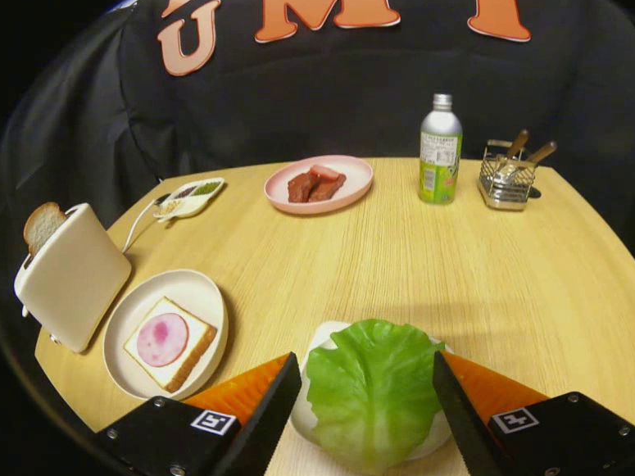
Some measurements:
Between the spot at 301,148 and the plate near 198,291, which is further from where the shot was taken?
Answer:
the spot at 301,148
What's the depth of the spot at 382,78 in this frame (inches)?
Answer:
20.3 inches
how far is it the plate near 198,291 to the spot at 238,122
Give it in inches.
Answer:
25.4 inches
